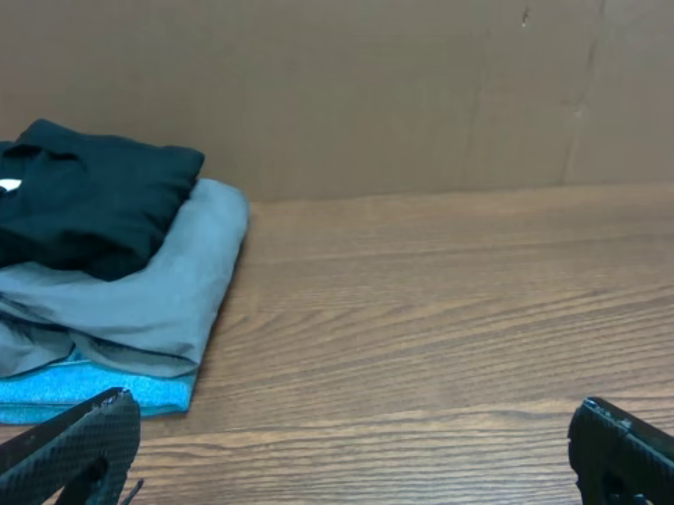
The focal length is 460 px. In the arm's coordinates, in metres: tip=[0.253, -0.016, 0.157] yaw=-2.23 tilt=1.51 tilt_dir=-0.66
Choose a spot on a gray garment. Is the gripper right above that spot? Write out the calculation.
Gray garment: pixel (30, 309)
Going straight down, the gripper lands: below the picture
Offset right in the picture ≈ -0.211 m
Offset up in the picture ≈ 0.170 m
Picture right, in the arm's axes = (cos(yaw), sin(yaw)) = (cos(-2.23), sin(-2.23)) = (-0.612, -0.790)
Picture up, in the arm's axes = (-sin(yaw), cos(yaw)) = (0.790, -0.612)
Move = offset right × picture right + offset up × picture up = -0.211 × (-0.612, -0.790) + 0.170 × (0.790, -0.612) = (0.263, 0.063) m
Goal = tip + move = (0.253, -0.016) + (0.263, 0.063) = (0.516, 0.047) m
Distance to move = √(0.263² + 0.063²) = 0.270 m
Lined up (within 0.02 m)? 0.270 ≥ 0.02, so no
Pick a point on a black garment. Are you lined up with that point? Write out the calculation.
Black garment: pixel (83, 219)
Going straight down, the gripper lands: below the picture
Offset right in the picture ≈ -0.196 m
Offset up in the picture ≈ 0.229 m
Picture right, in the arm's axes = (cos(yaw), sin(yaw)) = (cos(-2.23), sin(-2.23)) = (-0.612, -0.790)
Picture up, in the arm's axes = (-sin(yaw), cos(yaw)) = (0.790, -0.612)
Move = offset right × picture right + offset up × picture up = -0.196 × (-0.612, -0.790) + 0.229 × (0.790, -0.612) = (0.301, 0.015) m
Goal = tip + move = (0.253, -0.016) + (0.301, 0.015) = (0.554, -0.001) m
Distance to move = √(0.301² + 0.015²) = 0.301 m
Lined up (within 0.02 m)? 0.301 ≥ 0.02, so no
